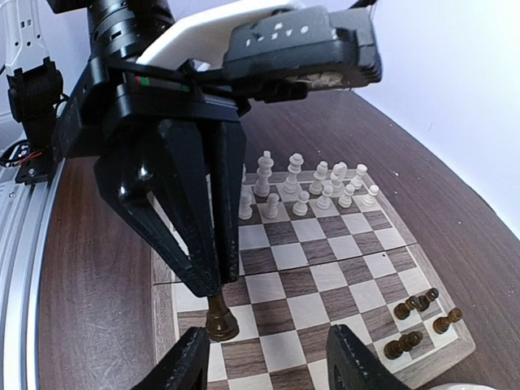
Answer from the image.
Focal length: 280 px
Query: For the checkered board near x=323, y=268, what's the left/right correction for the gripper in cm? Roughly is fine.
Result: 5 centimetres right.
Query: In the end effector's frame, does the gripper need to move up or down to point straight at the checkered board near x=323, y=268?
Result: Down.
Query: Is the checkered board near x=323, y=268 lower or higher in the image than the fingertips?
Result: Higher.
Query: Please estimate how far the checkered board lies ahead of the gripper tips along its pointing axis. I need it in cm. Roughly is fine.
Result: 14 centimetres.
